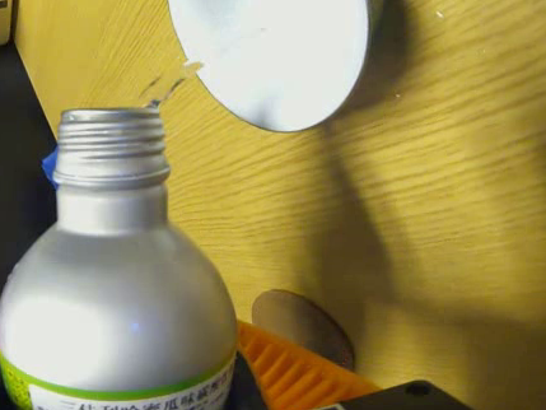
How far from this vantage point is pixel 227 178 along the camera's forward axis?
0.757 feet

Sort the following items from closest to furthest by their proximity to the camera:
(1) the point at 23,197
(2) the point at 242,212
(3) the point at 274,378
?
1. (3) the point at 274,378
2. (2) the point at 242,212
3. (1) the point at 23,197

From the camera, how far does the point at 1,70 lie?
0.41m

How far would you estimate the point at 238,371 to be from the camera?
0.11 m

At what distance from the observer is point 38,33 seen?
0.34 meters

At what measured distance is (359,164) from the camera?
0.16 meters

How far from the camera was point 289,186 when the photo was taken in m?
0.20

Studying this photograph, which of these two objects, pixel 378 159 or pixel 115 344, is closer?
pixel 115 344

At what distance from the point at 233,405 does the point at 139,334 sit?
40 mm

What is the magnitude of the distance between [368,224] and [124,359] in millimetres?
122

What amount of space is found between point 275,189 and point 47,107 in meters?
0.36

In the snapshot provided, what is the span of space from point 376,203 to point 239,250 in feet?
0.38

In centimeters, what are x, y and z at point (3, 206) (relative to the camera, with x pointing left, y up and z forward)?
(27.8, -1.1, 35.8)

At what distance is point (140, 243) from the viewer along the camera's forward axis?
8.4 cm

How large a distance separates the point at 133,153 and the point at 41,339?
50mm

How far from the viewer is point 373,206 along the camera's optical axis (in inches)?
6.51

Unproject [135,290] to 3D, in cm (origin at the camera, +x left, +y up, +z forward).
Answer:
(2.7, -2.1, 7.9)

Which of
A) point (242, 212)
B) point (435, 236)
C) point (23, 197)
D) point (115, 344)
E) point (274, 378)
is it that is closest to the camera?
point (115, 344)

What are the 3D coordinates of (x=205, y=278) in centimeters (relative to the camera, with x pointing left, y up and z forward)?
(1.5, -1.9, 9.3)

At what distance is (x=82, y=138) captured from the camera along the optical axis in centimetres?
7.8

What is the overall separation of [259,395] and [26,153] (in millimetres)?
429

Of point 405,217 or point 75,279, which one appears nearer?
point 75,279
